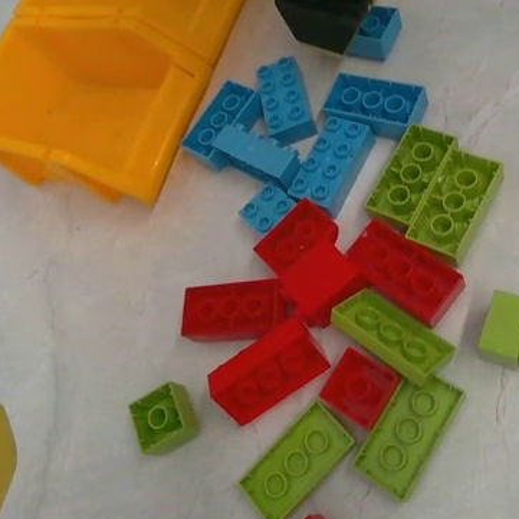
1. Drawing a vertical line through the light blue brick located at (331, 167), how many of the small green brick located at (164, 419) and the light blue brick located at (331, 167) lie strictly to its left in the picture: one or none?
one
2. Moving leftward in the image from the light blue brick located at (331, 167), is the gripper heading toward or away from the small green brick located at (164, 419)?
toward
